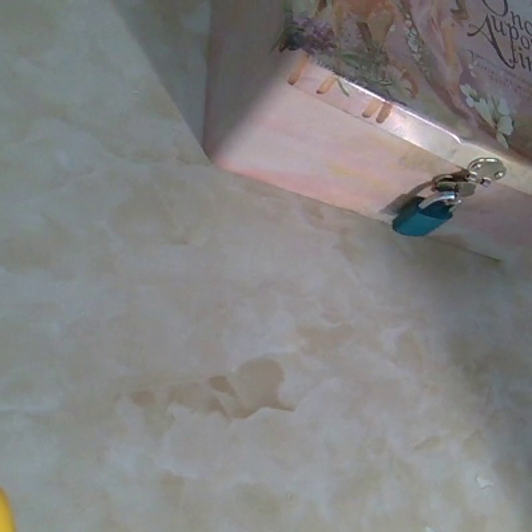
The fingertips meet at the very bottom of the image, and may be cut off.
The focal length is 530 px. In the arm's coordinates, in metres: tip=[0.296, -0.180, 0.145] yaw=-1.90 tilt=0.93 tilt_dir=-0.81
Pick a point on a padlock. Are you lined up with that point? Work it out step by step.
Padlock: pixel (433, 214)
Spot straight below the gripper: (90, 509)
Gap right in the image ~ 0.154 m
Gap up in the image ~ 0.153 m
Image right, in the arm's axes = (cos(yaw), sin(yaw)) = (cos(-1.90), sin(-1.90)) = (-0.323, -0.946)
Image up, in the arm's axes = (-sin(yaw), cos(yaw)) = (0.946, -0.323)
Move = gap right * image right + gap up * image up = 0.154 * (-0.323, -0.946) + 0.153 * (0.946, -0.323) = (0.095, -0.195) m
Target = tip + move = (0.296, -0.180) + (0.095, -0.195) = (0.391, -0.375) m
Length of the move = sqrt(0.095**2 + (-0.195)**2) = 0.217 m
Lined up (within 0.02 m)? 0.217 >= 0.02, so no
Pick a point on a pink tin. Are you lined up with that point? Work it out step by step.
Pink tin: pixel (427, 80)
Spot straight below the gripper: (90, 509)
Gap right in the image ~ 0.104 m
Gap up in the image ~ 0.182 m
Image right, in the arm's axes = (cos(yaw), sin(yaw)) = (cos(-1.90), sin(-1.90)) = (-0.323, -0.946)
Image up, in the arm's axes = (-sin(yaw), cos(yaw)) = (0.946, -0.323)
Move = gap right * image right + gap up * image up = 0.104 * (-0.323, -0.946) + 0.182 * (0.946, -0.323) = (0.139, -0.157) m
Target = tip + move = (0.296, -0.180) + (0.139, -0.157) = (0.435, -0.337) m
Length of the move = sqrt(0.139**2 + (-0.157)**2) = 0.210 m
Lined up (within 0.02 m)? 0.210 >= 0.02, so no
